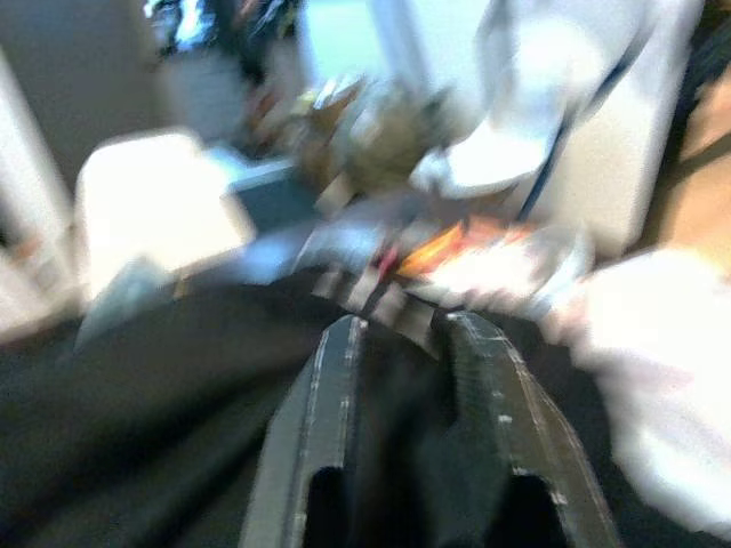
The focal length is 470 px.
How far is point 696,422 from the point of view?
263mm

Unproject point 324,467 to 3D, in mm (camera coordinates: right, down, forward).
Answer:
(-6, 26, 63)

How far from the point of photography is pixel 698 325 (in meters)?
0.288

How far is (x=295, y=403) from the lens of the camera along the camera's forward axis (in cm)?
7.5

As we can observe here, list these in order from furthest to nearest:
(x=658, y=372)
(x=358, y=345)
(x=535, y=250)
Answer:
(x=535, y=250) → (x=658, y=372) → (x=358, y=345)

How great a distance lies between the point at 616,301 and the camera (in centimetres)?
32.3

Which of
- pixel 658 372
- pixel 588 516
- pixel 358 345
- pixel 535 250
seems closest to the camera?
pixel 588 516

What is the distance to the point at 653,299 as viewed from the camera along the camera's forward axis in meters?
0.309

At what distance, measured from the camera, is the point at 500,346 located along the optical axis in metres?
0.088

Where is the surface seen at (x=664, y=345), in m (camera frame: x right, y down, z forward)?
(0.183, 0.044, 0.287)

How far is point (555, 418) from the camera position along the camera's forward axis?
2.79 inches

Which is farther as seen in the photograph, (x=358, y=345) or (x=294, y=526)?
(x=358, y=345)

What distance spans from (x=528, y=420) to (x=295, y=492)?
3.5 centimetres

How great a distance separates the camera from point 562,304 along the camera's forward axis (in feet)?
1.125

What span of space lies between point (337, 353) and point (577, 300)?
0.300 meters

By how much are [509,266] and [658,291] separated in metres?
0.130

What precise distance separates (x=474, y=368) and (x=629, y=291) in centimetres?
29.2

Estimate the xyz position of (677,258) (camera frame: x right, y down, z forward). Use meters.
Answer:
(0.223, -0.012, 0.334)

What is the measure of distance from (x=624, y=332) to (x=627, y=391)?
3.9 cm

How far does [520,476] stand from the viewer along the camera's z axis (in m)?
0.064

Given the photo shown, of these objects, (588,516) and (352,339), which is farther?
(352,339)

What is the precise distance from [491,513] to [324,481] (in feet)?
0.080

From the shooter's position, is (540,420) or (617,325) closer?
(540,420)
